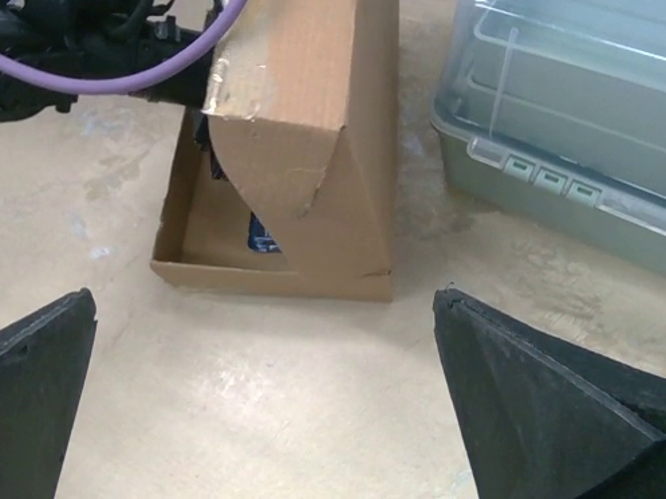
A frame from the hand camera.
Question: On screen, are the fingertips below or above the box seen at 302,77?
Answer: In the image, the fingertips are below the box seen at 302,77.

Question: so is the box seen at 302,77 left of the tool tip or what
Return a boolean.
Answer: false

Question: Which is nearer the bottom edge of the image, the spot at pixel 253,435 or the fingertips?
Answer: The spot at pixel 253,435 is closer to the bottom edge than the fingertips.

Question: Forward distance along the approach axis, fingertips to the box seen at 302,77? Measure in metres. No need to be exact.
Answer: 0.11 metres ahead.

